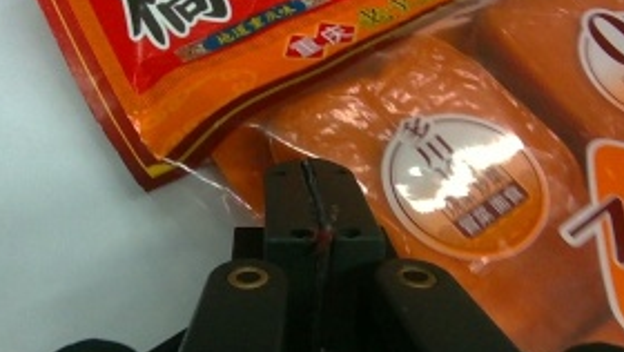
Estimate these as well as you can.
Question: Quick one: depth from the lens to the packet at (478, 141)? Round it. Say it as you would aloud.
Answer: eleven centimetres

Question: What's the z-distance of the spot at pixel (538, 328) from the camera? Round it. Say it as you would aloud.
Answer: nine centimetres

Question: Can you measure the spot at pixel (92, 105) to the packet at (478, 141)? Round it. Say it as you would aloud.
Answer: nine centimetres

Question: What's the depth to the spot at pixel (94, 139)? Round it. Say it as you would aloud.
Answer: twelve centimetres

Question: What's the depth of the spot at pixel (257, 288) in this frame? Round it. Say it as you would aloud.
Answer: seven centimetres

